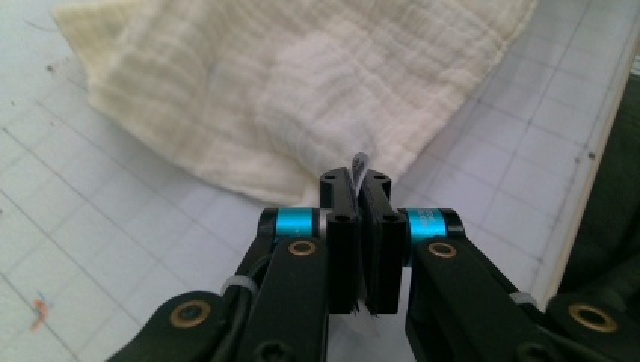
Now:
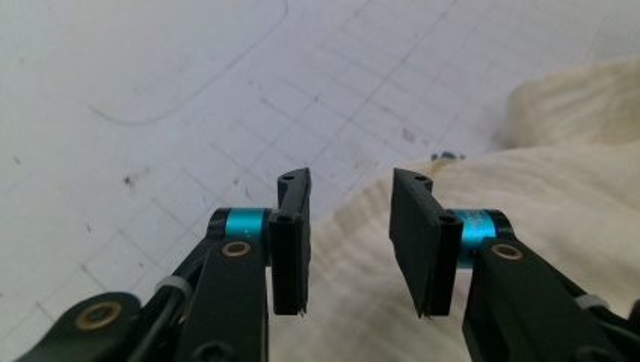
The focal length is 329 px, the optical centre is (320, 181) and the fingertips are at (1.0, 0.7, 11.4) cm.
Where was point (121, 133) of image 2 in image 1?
[48, 36]
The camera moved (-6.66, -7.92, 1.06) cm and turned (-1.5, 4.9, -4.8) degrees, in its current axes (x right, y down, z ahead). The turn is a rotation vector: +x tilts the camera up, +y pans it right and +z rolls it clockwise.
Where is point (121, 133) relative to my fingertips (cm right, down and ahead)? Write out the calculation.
Match in image 1: (48, 36)
Lens distortion: small
With the camera's turn undone = (48, 36) rotated by (1.5, -4.9, 4.8) degrees = (8, -12)
Disparity in y = -12 - 133 = -145 px
Pixels from centre = -12 - 181 = -193 px
Depth = (focal length · move down - pixels from centre · move ahead) / disparity = (329 · (-7.92) - (-193) · 1.06) / (-145) = (-2605.68 - (-204.58)) / (-145) = -2401.1 / (-145) = 16.6 cm
Right of the camera = (x - centre x) · depth / focal length = (121 - 320) · 16.6 / 329 = -10.0 cm
Down from the camera = (y - centre y) · depth / focal length = (133 - 181) · 16.6 / 329 = -2.4 cm
From the fingertips = (right, down, depth) - fingertips = (-10.0, -2.4, 16.6) - (1.0, 0.7, 11.4) = (-11.0, -3.1, 5.2) cm
Is that point where the fingertips would close? no
